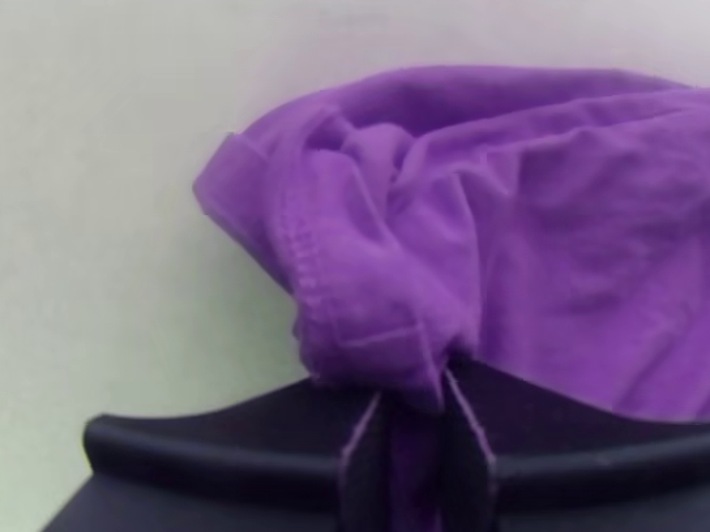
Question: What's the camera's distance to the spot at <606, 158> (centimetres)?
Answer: Approximately 13.6 centimetres.

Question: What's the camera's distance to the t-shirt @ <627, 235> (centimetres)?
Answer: Approximately 14.0 centimetres.

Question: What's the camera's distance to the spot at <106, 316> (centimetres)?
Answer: Approximately 12.8 centimetres.

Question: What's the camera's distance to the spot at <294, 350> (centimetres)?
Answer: Approximately 13.9 centimetres.

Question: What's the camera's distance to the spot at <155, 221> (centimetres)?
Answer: Approximately 12.9 centimetres.

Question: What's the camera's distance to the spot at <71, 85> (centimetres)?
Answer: Approximately 12.0 centimetres.

